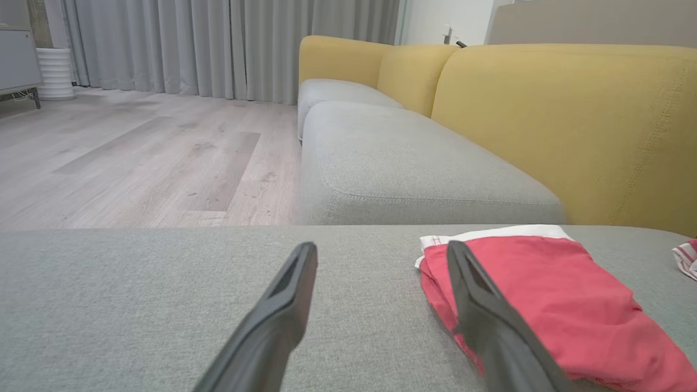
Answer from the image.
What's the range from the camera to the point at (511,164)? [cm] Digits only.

85.9

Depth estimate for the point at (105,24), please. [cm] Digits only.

306.6

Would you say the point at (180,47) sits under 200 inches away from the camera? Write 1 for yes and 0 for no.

1

